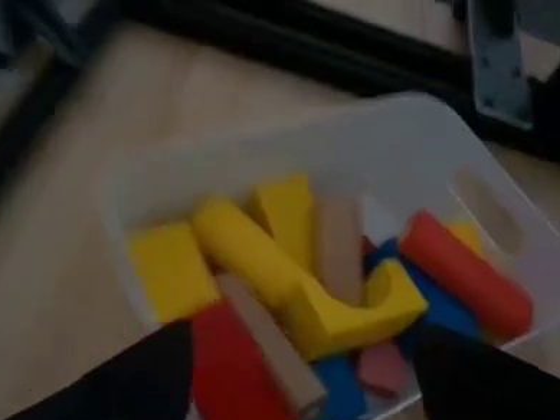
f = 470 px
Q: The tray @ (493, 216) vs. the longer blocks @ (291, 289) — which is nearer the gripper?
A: The longer blocks.
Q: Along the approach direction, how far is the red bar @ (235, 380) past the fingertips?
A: 5.6 centimetres.
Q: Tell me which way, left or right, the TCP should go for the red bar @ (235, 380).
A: Left.
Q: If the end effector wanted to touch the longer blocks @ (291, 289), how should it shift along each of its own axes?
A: Right: 0.1 centimetres / down: 2.5 centimetres / forward: 9.0 centimetres.
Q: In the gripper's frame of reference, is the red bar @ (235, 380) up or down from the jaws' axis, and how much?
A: Down: 4.8 centimetres.
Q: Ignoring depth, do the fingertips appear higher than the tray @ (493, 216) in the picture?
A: No.
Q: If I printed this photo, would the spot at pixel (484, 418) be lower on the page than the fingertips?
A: Yes.
